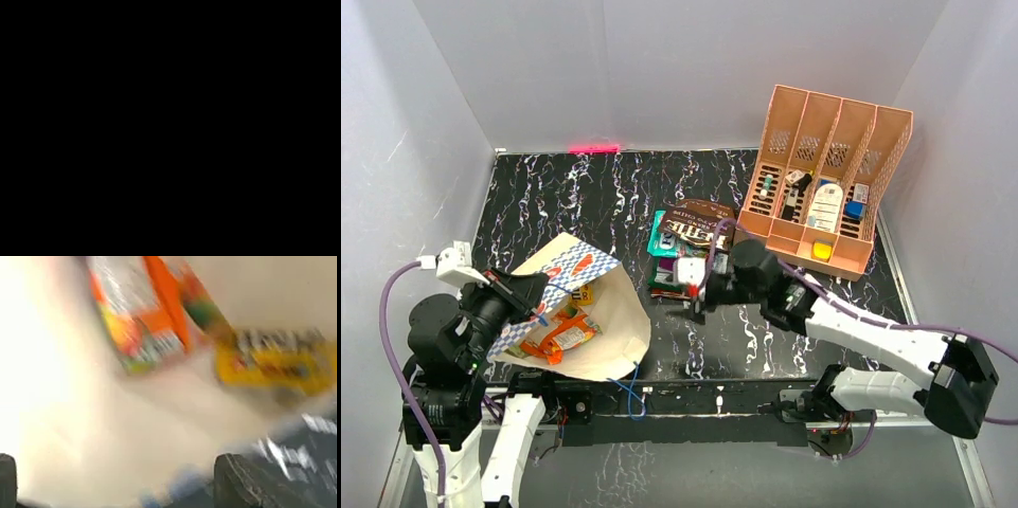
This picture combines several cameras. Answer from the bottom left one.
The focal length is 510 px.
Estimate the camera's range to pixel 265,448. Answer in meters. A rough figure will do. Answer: 0.42 meters.
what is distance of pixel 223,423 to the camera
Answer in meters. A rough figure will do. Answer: 0.39 meters.
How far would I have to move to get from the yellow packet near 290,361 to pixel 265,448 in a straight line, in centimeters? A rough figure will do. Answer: 7 centimeters.
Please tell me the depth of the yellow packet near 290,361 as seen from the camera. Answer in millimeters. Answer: 422 millimeters.
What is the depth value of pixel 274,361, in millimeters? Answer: 421 millimeters.
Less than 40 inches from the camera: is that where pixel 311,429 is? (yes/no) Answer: Yes.
